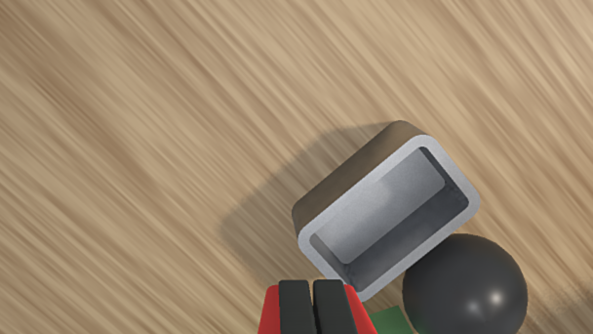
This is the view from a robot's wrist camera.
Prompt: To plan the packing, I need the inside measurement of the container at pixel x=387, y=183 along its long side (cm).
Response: 8

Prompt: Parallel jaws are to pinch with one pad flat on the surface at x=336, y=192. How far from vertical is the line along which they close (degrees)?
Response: 89

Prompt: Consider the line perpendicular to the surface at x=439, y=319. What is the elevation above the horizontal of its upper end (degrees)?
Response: 50

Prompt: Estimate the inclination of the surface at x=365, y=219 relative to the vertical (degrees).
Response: 90

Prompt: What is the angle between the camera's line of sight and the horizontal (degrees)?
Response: 75

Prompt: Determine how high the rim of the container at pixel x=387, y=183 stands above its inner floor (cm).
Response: 4

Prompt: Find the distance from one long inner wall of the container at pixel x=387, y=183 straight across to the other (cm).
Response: 4

